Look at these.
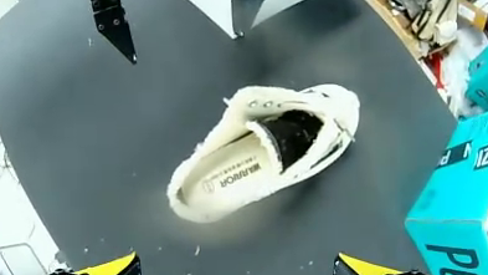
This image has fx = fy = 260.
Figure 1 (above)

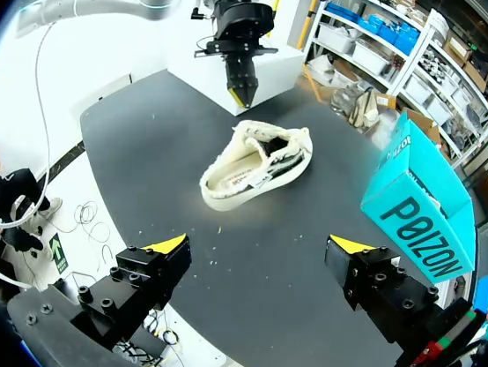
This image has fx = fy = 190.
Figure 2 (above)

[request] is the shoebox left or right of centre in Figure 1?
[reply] right
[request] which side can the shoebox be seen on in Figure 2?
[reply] right
